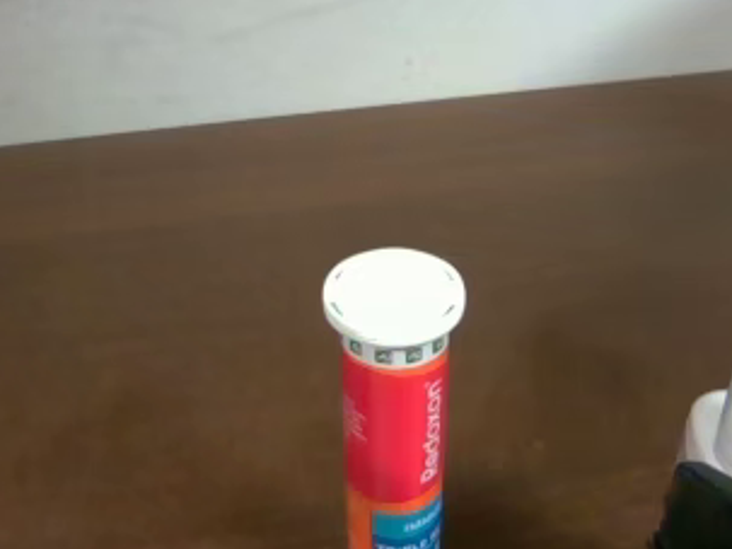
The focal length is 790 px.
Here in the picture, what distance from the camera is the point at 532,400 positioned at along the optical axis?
0.356 meters

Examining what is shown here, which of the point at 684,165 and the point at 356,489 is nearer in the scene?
the point at 356,489

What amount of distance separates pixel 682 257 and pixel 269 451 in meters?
0.253

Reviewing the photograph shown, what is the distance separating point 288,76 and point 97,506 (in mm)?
388

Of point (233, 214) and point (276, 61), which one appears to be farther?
point (276, 61)

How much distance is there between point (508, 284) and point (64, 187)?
0.314 m

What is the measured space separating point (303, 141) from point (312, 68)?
0.065 meters

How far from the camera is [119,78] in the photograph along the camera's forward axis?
582mm

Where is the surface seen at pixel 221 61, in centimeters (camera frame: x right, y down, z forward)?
(-11.2, -16.4, 58.8)

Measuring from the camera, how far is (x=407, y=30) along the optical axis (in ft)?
1.970

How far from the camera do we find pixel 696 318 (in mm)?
402

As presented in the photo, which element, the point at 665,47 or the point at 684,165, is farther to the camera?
the point at 665,47

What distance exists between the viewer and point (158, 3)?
1.822 feet

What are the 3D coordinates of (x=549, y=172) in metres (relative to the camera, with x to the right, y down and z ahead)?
(0.119, -0.068, 0.529)

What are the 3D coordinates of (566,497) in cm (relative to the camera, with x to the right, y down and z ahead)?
(7.5, 8.4, 31.2)

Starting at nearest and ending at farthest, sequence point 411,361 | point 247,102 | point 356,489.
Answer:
1. point 411,361
2. point 356,489
3. point 247,102

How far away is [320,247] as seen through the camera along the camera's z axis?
0.462 meters

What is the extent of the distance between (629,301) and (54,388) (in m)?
0.289

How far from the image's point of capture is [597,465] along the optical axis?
0.326m

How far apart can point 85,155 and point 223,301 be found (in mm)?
232

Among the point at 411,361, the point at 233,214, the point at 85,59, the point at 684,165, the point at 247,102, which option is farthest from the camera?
the point at 247,102

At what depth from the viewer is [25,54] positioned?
21.97 inches

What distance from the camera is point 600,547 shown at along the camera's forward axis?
29.4 centimetres
